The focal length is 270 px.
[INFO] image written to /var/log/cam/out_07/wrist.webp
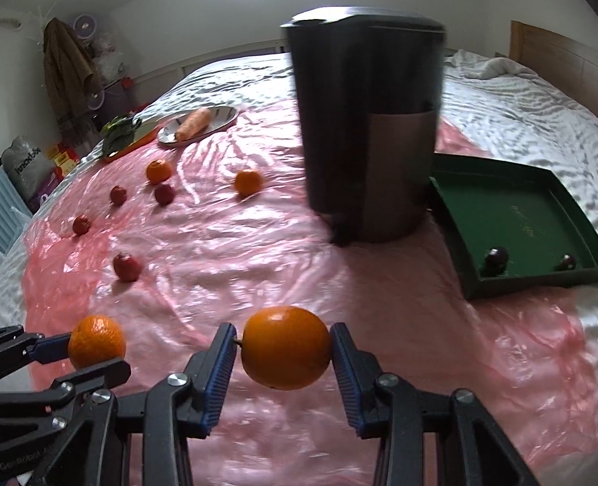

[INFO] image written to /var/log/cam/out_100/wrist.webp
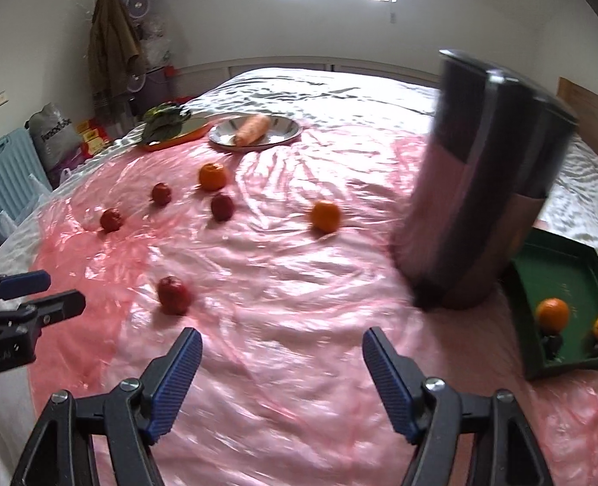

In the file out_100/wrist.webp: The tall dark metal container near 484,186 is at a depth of 11.4 cm.
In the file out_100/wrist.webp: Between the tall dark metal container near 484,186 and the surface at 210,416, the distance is 21.5 cm.
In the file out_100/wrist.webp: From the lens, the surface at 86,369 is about 15.1 cm away.
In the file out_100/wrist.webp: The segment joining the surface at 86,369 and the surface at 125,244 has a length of 16.8 cm.
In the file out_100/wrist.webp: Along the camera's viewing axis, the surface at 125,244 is 27.7 cm out.
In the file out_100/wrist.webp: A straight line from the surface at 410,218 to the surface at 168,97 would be 233.9 cm long.
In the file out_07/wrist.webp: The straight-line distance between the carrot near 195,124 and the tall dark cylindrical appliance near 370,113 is 44.6 cm.
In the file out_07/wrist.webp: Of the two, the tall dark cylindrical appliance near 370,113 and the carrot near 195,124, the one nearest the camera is the tall dark cylindrical appliance.
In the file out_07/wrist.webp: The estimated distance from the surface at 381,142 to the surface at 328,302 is 13.9 cm.
